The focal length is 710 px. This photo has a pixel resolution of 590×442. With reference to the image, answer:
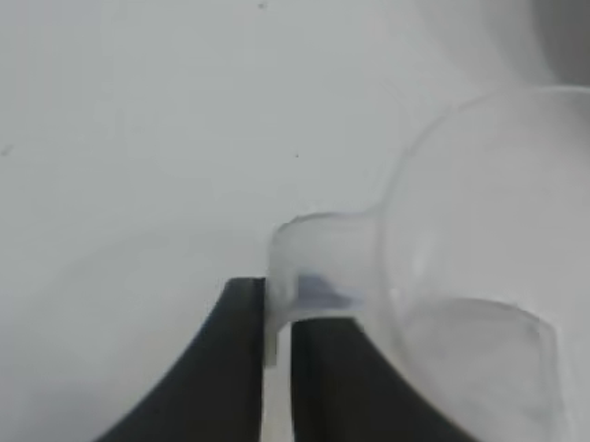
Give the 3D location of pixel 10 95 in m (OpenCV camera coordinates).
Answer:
(-0.097, -0.043, 0.238)

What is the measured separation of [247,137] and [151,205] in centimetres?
3.8

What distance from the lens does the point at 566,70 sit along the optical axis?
235 mm

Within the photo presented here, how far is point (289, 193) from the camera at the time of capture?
21.8 cm

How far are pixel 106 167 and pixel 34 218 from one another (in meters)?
0.026

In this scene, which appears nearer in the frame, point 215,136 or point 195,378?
point 195,378

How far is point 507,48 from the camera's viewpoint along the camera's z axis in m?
0.240

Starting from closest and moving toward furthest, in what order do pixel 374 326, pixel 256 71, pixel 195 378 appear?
1. pixel 195 378
2. pixel 374 326
3. pixel 256 71

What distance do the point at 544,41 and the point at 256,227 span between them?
11.9 cm

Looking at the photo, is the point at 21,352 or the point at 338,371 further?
the point at 21,352

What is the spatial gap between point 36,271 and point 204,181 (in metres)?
0.057

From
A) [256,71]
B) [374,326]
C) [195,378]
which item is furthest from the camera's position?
[256,71]

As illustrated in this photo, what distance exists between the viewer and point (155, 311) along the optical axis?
0.680 feet

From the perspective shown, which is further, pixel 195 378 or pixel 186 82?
pixel 186 82

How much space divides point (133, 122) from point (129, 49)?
0.031 meters

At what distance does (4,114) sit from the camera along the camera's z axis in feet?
0.771

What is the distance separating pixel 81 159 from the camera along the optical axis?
22.7 centimetres

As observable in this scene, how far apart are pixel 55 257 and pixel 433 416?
0.160m

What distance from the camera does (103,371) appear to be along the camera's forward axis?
0.663ft

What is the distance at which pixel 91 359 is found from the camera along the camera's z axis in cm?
20.3

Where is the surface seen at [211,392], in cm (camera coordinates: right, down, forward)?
(-1.0, 2.0, 8.5)

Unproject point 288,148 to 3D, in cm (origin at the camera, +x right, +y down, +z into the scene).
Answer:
(-0.2, -2.3, 22.5)

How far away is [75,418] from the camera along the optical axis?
0.650ft
